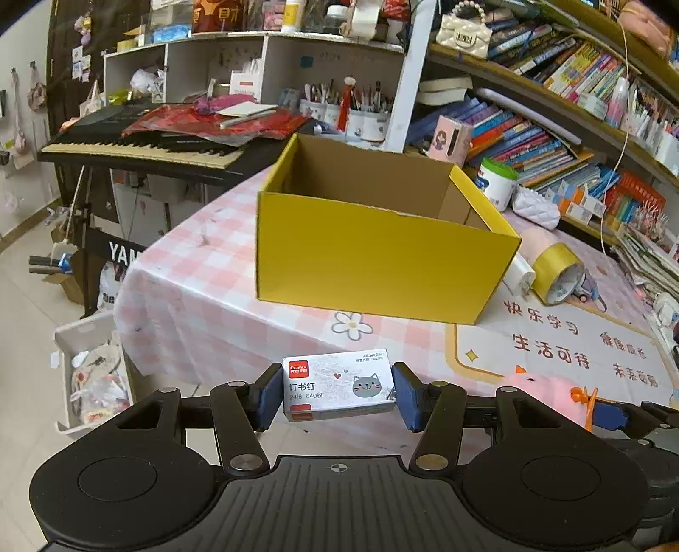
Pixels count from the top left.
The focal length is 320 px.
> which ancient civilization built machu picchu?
the inca
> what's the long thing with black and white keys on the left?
it's an electronic piano keyboard.
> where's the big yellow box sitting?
on the table with the checked cloth
> From where this photo was taken, how far away is the keyboard near (140, 149)? Reply in plain English.
The estimated depth of the keyboard near (140, 149) from the camera is 60.0 cm.
> For the floor bin near (91, 374) and the open yellow cardboard box near (381, 255), which is farther from the camera? Reply in plain English.
Ranking the floor bin near (91, 374) and the open yellow cardboard box near (381, 255) by depth, the farther comes out as the floor bin.
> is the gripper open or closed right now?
it's closed on a small box.
> Distance between the floor bin near (91, 374) and the surface at (174, 361) please
Reply in plain English.
The actual distance between the floor bin near (91, 374) and the surface at (174, 361) is close to 81.7 cm.
> How much further from the lens than the small white staple box near (339, 384) is the surface at (402, 274)? Reply in plain English.
The surface at (402, 274) is more remote from the camera than the small white staple box near (339, 384) by 15.5 cm.
